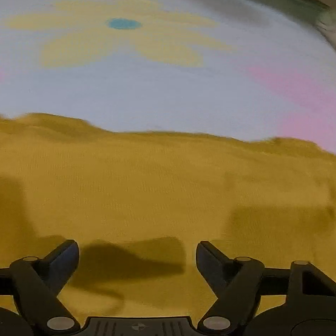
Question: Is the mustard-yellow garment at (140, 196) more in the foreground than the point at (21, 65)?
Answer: yes

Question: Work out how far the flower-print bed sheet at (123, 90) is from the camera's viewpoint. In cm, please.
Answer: Estimated at 25.6 cm.

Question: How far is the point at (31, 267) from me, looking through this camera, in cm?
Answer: 8.7 cm, roughly.

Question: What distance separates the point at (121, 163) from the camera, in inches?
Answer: It's about 7.5 in away.

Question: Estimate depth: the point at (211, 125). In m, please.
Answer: The depth is 0.254 m.

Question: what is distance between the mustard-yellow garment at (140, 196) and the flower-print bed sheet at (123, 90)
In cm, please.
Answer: approx 12.7 cm

